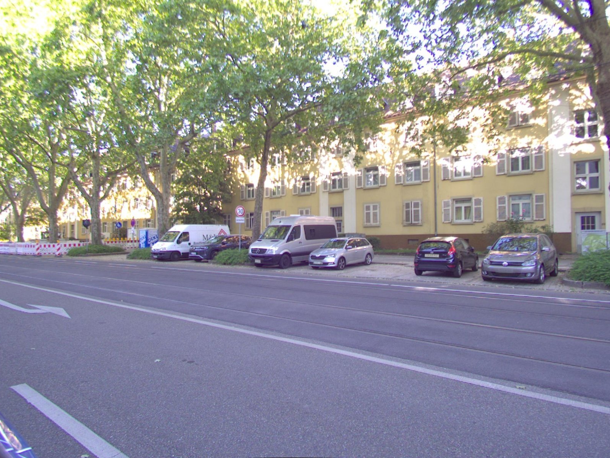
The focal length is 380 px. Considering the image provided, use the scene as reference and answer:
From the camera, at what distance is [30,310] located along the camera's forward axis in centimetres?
778

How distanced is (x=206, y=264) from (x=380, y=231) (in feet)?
46.3

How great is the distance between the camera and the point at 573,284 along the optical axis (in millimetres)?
11639

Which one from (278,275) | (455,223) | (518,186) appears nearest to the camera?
(278,275)

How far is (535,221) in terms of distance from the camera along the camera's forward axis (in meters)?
23.7

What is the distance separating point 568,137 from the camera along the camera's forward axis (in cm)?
2259

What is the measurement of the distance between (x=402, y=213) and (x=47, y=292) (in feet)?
77.3

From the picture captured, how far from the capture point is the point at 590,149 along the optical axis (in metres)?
22.0

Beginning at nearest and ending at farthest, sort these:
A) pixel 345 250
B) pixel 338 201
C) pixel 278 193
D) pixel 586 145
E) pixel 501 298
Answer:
pixel 501 298 < pixel 345 250 < pixel 586 145 < pixel 338 201 < pixel 278 193

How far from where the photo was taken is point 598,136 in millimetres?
21922

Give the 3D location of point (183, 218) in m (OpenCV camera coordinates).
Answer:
(-11.97, -1.01, 37.23)

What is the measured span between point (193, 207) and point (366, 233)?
19.0m

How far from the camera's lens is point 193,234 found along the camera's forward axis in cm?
2523

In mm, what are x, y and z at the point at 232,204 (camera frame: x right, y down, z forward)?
(-7701, -2534, 40196)

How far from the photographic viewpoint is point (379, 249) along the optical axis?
93.0ft

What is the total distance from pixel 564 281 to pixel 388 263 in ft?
27.6

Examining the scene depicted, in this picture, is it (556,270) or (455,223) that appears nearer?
(556,270)

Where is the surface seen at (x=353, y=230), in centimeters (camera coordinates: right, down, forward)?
(401, 15, 3125)

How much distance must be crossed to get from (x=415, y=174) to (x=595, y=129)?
1106 centimetres

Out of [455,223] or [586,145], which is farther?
[455,223]

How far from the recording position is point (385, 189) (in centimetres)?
2971

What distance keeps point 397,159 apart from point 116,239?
37.6 metres

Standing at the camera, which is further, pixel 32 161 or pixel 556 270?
pixel 32 161
